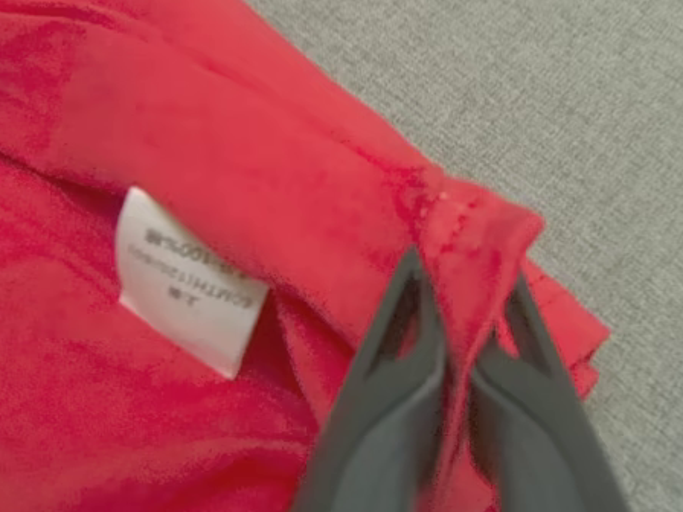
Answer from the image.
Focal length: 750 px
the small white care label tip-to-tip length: 2.9 centimetres.
